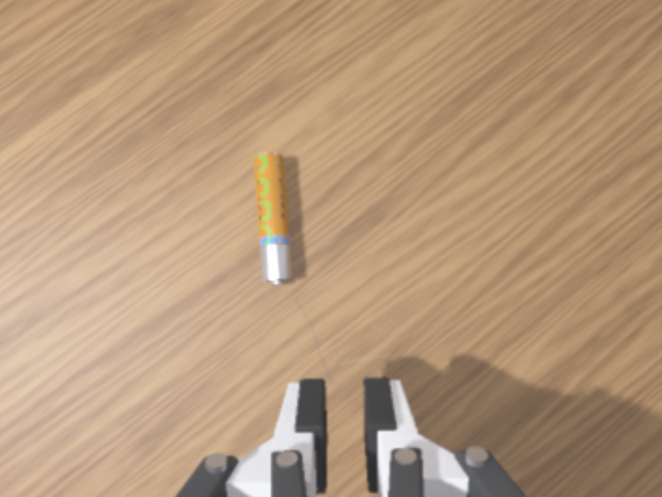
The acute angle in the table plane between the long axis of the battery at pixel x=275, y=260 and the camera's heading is 7 degrees.
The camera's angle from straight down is 7 degrees.
